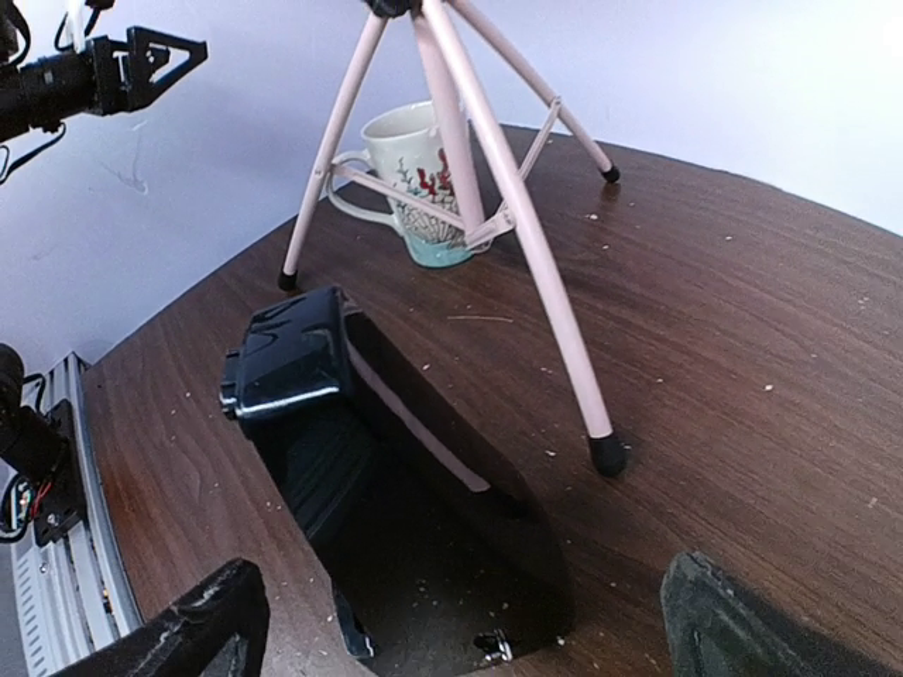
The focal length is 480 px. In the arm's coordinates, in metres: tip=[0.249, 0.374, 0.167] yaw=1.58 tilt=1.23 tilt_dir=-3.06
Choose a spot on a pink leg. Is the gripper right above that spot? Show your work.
Pink leg: at (374, 28)
Spot straight below the gripper: (531, 670)
Gap right in the picture: about -0.040 m
Gap up in the picture: about 0.308 m
Picture right, in the arm's axes = (cos(yaw), sin(yaw)) = (cos(1.58), sin(1.58)) = (-0.009, 1.000)
Picture up, in the arm's axes = (-sin(yaw), cos(yaw)) = (-1.000, -0.009)
Move = gap right * picture right + gap up * picture up = -0.040 * (-0.009, 1.000) + 0.308 * (-1.000, -0.009) = (-0.308, -0.043) m
Target = tip + move = (0.249, 0.374) + (-0.308, -0.043) = (-0.059, 0.331) m
Distance to move = sqrt((-0.308)^2 + (-0.043)^2) = 0.311 m
Lined up (within 0.02 m)? 0.311 >= 0.02, so no
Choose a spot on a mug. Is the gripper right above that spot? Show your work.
Mug: at (405, 155)
Spot straight below the gripper: (531, 670)
Gap right in the picture: about -0.050 m
Gap up in the picture: about 0.335 m
Picture right, in the arm's axes = (cos(yaw), sin(yaw)) = (cos(1.58), sin(1.58)) = (-0.009, 1.000)
Picture up, in the arm's axes = (-sin(yaw), cos(yaw)) = (-1.000, -0.009)
Move = gap right * picture right + gap up * picture up = -0.050 * (-0.009, 1.000) + 0.335 * (-1.000, -0.009) = (-0.335, -0.053) m
Target = tip + move = (0.249, 0.374) + (-0.335, -0.053) = (-0.086, 0.321) m
Distance to move = sqrt((-0.335)^2 + (-0.053)^2) = 0.339 m
Lined up (within 0.02 m)? 0.339 >= 0.02, so no
